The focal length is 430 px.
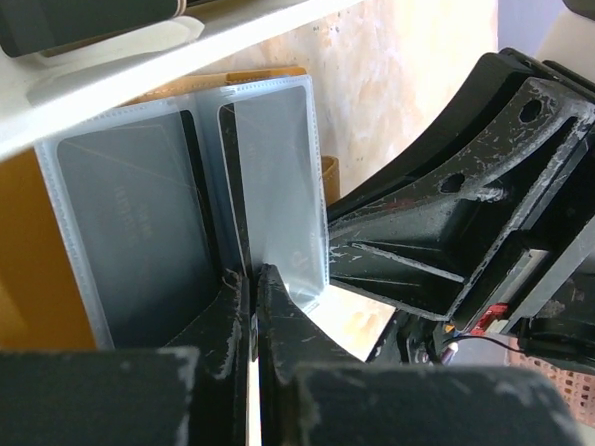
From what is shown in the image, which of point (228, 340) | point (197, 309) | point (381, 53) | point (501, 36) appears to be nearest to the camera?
point (228, 340)

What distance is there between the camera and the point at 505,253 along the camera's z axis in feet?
0.556

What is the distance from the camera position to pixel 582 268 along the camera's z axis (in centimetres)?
18.7

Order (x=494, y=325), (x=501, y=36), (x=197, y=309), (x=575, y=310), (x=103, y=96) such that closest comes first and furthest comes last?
(x=103, y=96) < (x=197, y=309) < (x=494, y=325) < (x=575, y=310) < (x=501, y=36)

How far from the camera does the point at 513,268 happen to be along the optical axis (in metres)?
0.167

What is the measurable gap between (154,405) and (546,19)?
622mm

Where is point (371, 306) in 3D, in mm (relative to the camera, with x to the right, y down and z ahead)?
(51, 58, 309)

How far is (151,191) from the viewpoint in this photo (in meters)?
0.114

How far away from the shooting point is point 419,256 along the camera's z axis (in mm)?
183

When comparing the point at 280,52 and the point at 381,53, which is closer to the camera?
the point at 280,52

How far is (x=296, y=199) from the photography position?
0.509 feet

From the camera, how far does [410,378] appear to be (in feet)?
0.108

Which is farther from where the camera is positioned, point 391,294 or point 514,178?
point 391,294

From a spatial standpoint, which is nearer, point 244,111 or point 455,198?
point 244,111

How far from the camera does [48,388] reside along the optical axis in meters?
0.030

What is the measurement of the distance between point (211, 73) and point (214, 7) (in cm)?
7.5

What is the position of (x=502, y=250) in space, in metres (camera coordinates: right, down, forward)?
(0.077, 0.010, 0.171)

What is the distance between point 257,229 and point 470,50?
36.6 cm

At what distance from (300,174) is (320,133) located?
0.074 m

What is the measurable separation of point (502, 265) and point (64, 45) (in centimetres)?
16.2

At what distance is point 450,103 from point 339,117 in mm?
71

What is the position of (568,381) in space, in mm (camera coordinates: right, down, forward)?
(460, 271, 782)

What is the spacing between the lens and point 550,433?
3.1 cm
